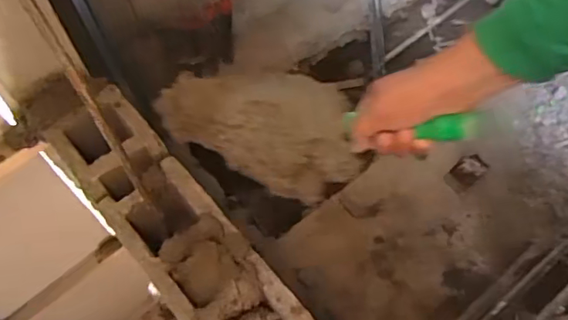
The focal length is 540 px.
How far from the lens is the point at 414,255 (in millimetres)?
2147

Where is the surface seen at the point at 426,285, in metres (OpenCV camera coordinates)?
(0.555, 0.489, 2.117)

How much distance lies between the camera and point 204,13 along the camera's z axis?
2152 mm

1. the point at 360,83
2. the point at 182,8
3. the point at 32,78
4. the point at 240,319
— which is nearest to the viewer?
the point at 240,319

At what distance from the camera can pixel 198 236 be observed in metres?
0.789

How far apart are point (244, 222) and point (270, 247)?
0.145m

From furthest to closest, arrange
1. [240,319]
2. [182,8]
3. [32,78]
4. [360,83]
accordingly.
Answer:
[360,83]
[182,8]
[32,78]
[240,319]

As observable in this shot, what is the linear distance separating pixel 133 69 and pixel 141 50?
77 mm

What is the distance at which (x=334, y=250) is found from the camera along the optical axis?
84.60 inches

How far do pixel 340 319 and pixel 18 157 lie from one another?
143.5 cm

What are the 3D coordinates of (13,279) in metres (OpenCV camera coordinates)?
(-0.670, 0.295, 1.345)

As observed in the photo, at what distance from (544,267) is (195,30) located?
1509 millimetres

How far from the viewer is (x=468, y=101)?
0.479m

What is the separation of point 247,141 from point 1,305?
3.546ft

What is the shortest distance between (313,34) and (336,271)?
1144mm

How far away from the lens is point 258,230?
2.136 metres

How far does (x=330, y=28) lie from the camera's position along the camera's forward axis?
265.3cm

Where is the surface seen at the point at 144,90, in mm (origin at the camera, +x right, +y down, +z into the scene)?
(-530, -266, 2064)

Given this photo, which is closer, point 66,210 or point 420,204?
point 66,210

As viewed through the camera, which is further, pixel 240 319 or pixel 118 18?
pixel 118 18

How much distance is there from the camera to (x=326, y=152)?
1.809 ft

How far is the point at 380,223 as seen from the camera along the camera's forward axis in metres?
2.206

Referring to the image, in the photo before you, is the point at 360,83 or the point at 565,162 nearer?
the point at 565,162
